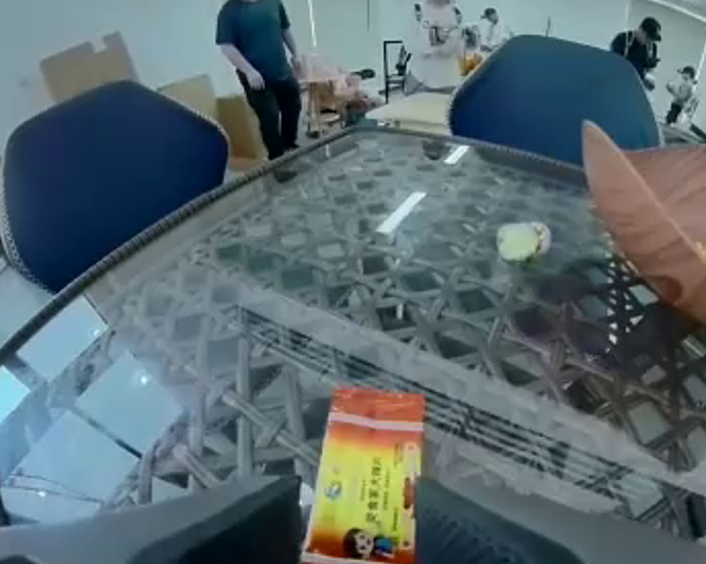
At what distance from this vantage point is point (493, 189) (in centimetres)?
33.2

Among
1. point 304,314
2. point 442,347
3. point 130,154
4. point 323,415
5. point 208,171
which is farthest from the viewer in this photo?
point 208,171

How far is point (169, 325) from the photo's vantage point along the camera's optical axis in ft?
0.660

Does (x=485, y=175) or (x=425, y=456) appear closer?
(x=425, y=456)

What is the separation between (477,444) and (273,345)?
12.6cm

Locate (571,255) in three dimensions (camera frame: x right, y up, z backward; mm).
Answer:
(186, 28, -235)

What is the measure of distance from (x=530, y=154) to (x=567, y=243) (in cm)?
20.7

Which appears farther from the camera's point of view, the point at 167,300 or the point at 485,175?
the point at 485,175

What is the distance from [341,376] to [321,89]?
4013mm

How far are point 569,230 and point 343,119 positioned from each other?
381.6 centimetres

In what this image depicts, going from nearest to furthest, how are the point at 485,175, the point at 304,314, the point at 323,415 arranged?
the point at 323,415 < the point at 304,314 < the point at 485,175

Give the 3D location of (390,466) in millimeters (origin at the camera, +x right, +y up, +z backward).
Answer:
(15, -72, -107)

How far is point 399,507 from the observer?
95 mm

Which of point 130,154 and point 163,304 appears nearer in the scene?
point 163,304

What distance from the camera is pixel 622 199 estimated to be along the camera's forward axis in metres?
0.140

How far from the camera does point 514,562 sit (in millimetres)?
48

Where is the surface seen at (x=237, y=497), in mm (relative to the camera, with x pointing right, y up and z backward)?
(-35, -62, -74)

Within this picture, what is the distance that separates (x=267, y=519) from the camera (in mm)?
75

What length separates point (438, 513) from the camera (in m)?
0.078

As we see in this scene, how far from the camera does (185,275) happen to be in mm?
244

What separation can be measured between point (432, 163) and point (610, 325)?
0.977ft

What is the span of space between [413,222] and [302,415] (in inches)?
7.95

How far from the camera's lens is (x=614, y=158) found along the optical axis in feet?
0.451
